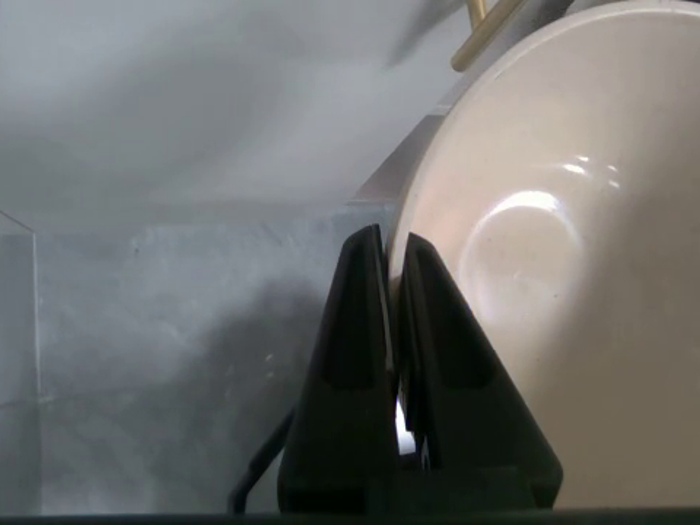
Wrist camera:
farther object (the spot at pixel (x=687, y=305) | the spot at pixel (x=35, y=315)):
The spot at pixel (x=35, y=315).
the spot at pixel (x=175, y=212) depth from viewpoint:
57.6 cm.
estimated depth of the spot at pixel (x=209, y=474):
70.9 cm.
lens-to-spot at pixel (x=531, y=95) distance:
13.4 cm.
